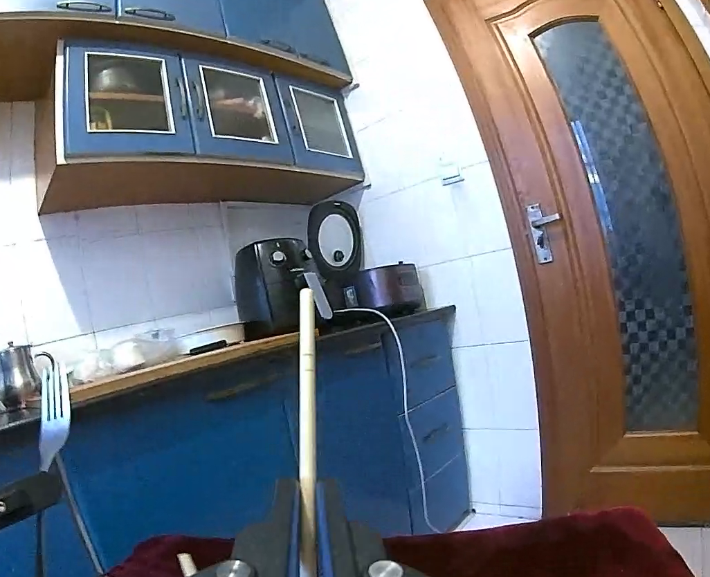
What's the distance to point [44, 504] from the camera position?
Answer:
Its depth is about 5.5in.
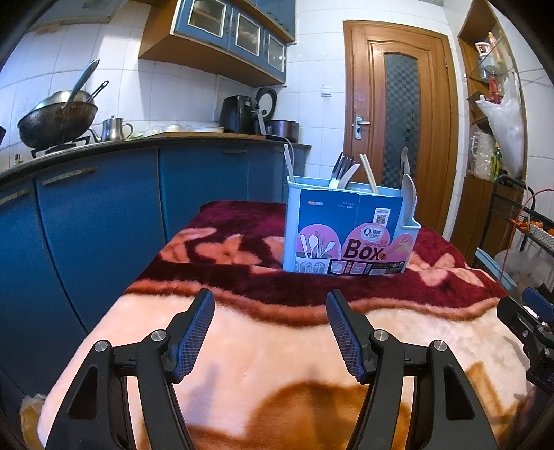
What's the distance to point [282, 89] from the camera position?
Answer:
Its depth is about 56.4in.
